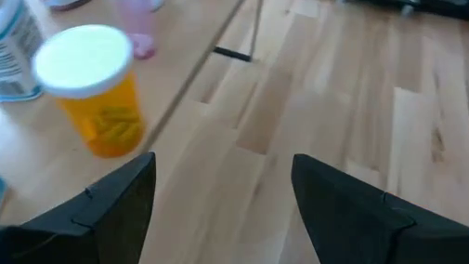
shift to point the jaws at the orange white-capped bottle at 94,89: 2.3 inches to the left / 0.8 inches up
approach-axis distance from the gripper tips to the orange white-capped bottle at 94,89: 1.3 inches
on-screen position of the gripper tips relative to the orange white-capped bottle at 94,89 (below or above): below
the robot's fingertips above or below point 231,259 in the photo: above
